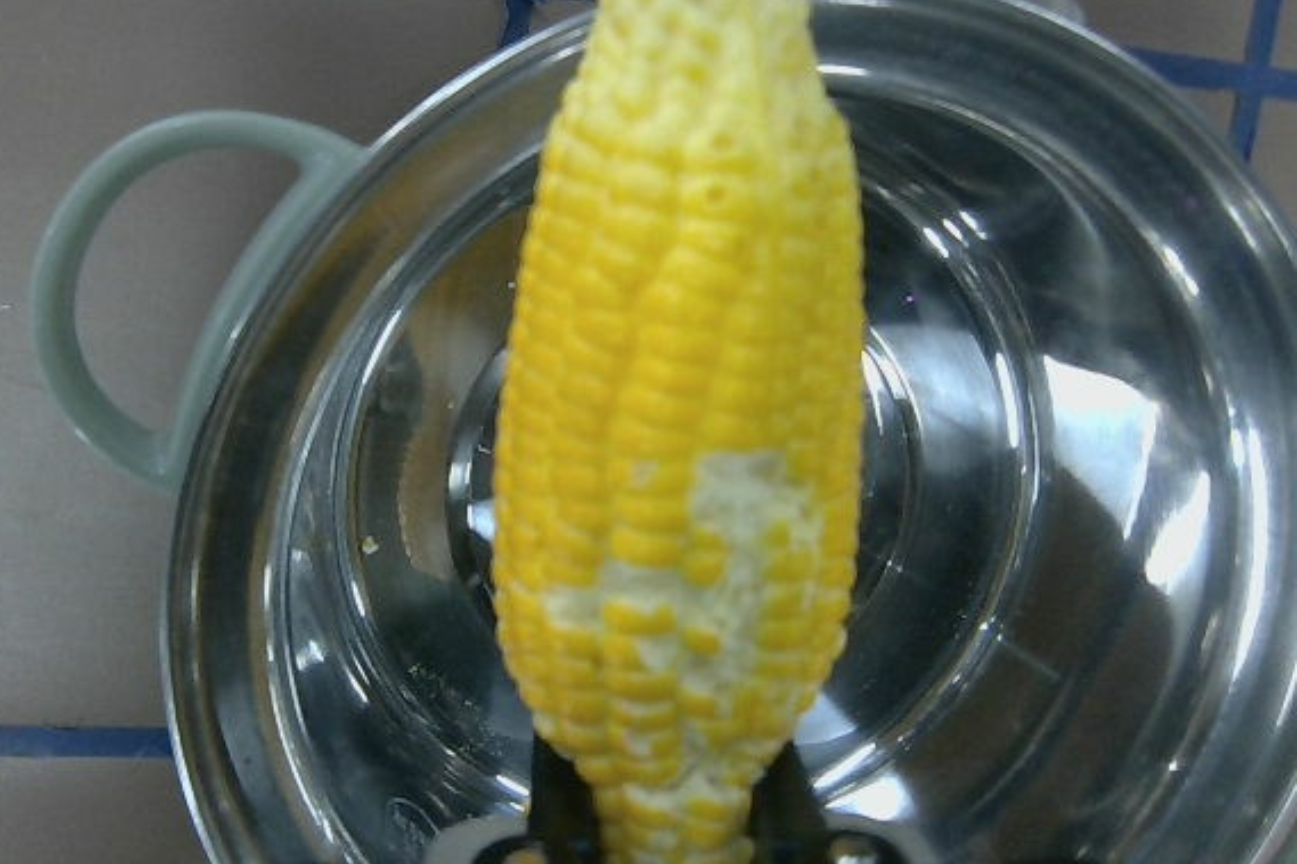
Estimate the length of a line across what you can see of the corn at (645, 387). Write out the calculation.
Physical span ~ 4.6 cm
Endpoints: (508, 383), (858, 394)
Apparent span = sqrt((858 - 508)**2 + (394 - 383)**2) = 350 px
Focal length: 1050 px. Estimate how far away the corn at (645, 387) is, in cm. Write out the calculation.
Depth = focal length * physical span / apparent span = 1050 * 4.6 / 350 = 13.8 cm
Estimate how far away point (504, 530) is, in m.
0.142
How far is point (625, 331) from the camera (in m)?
0.129
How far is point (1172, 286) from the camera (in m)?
0.228
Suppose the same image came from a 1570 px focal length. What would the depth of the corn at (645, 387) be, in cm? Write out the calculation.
Depth = focal length * physical span / apparent span = 1570 * 4.6 / 350 = 20.6 cm
